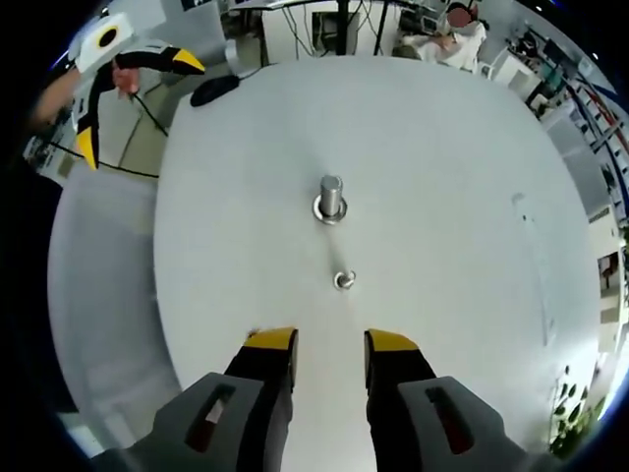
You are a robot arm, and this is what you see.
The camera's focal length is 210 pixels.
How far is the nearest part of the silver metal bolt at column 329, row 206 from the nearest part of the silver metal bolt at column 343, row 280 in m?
0.05 metres
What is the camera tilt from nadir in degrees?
17 deg
